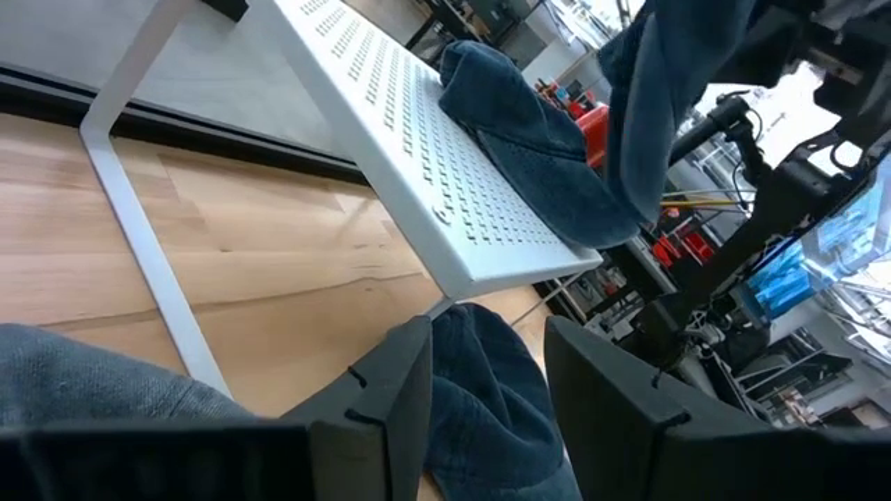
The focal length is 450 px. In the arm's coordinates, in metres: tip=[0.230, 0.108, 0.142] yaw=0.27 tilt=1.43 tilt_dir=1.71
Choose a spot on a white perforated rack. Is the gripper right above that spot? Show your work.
White perforated rack: at (487, 248)
Spot straight below the gripper: below the image
Error right in the image ≈ 0.018 m
Error up in the image ≈ 0.076 m
Image right, in the arm's axes = (cos(yaw), sin(yaw)) = (cos(0.27), sin(0.27)) = (0.964, 0.267)
Image up, in the arm's axes = (-sin(yaw), cos(yaw)) = (-0.267, 0.964)
Move = error right × image right + error up × image up = 0.018 × (0.964, 0.267) + 0.076 × (-0.267, 0.964) = (-0.003, 0.078) m
Target = tip + move = (0.230, 0.108) + (-0.003, 0.078) = (0.227, 0.186) m
Distance to move = √((-0.003)² + 0.078²) = 0.078 m
Lined up (within 0.02 m)? 0.078 ≥ 0.02, so no
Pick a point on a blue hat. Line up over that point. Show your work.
Blue hat: at (526, 134)
Spot straight below the gripper: below the image
Error right in the image ≈ 0.046 m
Error up in the image ≈ 0.238 m
Image right, in the arm's axes = (cos(yaw), sin(yaw)) = (cos(0.27), sin(0.27)) = (0.964, 0.267)
Image up, in the arm's axes = (-sin(yaw), cos(yaw)) = (-0.267, 0.964)
Move = error right × image right + error up × image up = 0.046 × (0.964, 0.267) + 0.238 × (-0.267, 0.964) = (-0.019, 0.242) m
Target = tip + move = (0.230, 0.108) + (-0.019, 0.242) = (0.211, 0.350) m
Distance to move = √((-0.019)² + 0.242²) = 0.243 m
Already lined up (within 0.02 m)? 0.243 ≥ 0.02, so no
